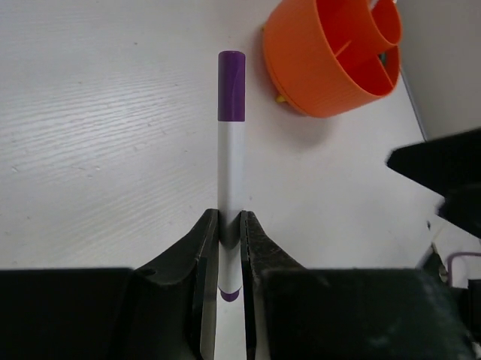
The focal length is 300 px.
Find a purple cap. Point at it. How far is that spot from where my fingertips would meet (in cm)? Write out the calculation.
Where the fingertips would meet: at (231, 216), depth ≈ 14.9 cm
Purple cap: at (231, 105), depth ≈ 12.5 cm
Ahead = object depth - fingertip depth = 12.5 - 14.9 = -2.4 cm
Right of the fingertips ≈ 0.1 cm
Down from the fingertips ≈ -5.0 cm
Total distance = √(ahead² + right² + down²) = √((-2.4)² + 0.1² + (-5.0)²) = 5.5 cm
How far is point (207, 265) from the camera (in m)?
0.086
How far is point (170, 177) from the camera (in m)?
0.255
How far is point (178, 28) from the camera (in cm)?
28.3
